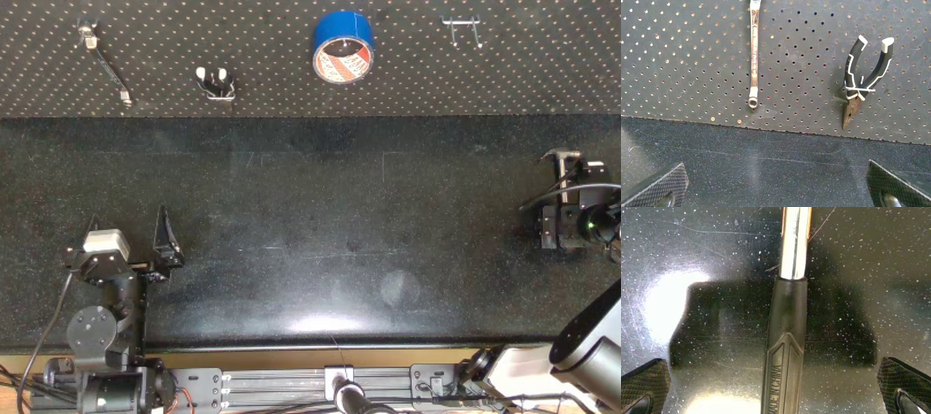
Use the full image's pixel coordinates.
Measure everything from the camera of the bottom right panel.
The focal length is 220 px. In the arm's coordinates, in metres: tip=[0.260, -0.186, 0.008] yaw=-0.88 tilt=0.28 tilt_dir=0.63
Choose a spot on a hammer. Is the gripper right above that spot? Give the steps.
Hammer: at (788, 325)
Spot straight below the gripper: (774, 361)
Gap right in the image ≈ 0.004 m
Gap up in the image ≈ 0.021 m
Image right, in the arm's axes = (cos(yaw), sin(yaw)) = (cos(-0.88), sin(-0.88)) = (0.637, -0.771)
Image up, in the arm's axes = (-sin(yaw), cos(yaw)) = (0.771, 0.637)
Move = gap right × image right + gap up × image up = 0.004 × (0.637, -0.771) + 0.021 × (0.771, 0.637) = (0.019, 0.010) m
New position = tip + move = (0.260, -0.186) + (0.019, 0.010) = (0.279, -0.176) m
Distance to move = √(0.019² + 0.010²) = 0.021 m
Lined up (within 0.02 m)? 0.021 ≥ 0.02, so no
